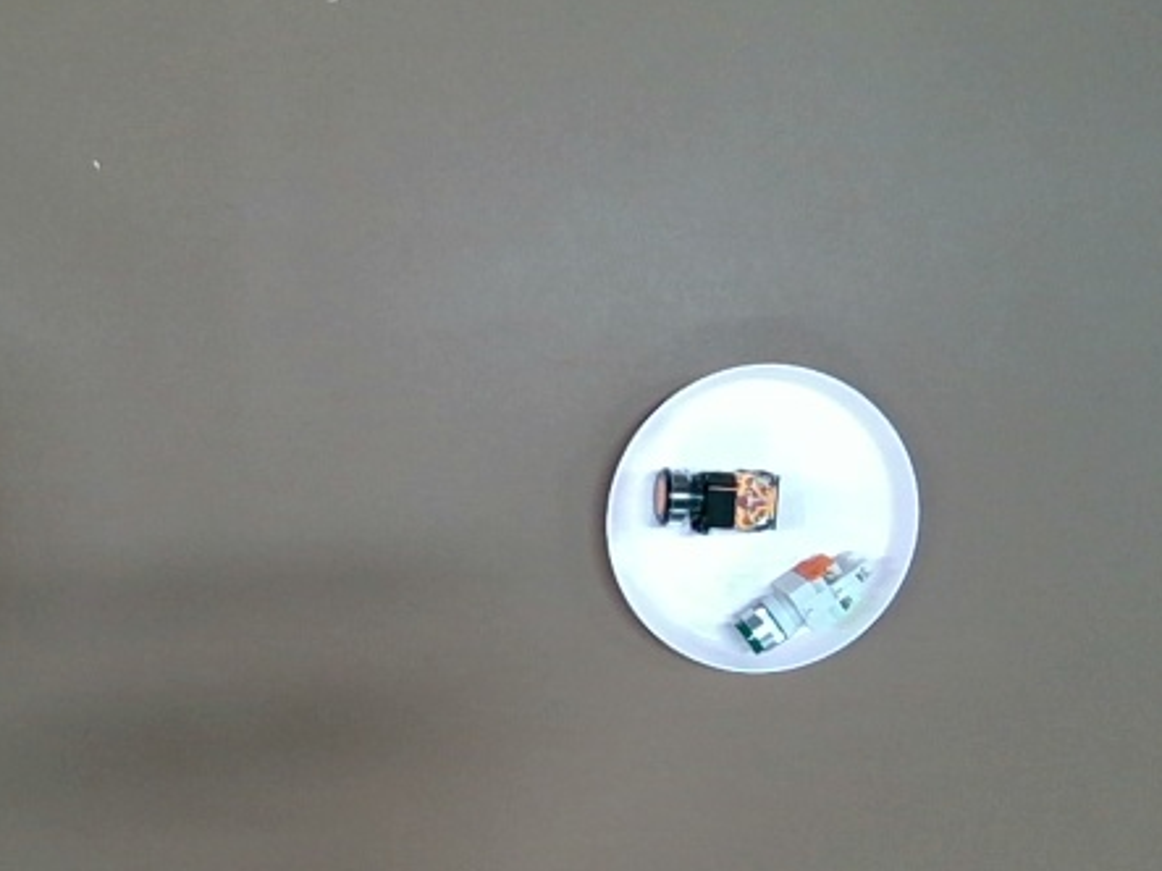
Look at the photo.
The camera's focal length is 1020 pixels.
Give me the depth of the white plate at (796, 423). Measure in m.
0.607 m
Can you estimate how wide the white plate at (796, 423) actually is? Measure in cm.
18.5 cm
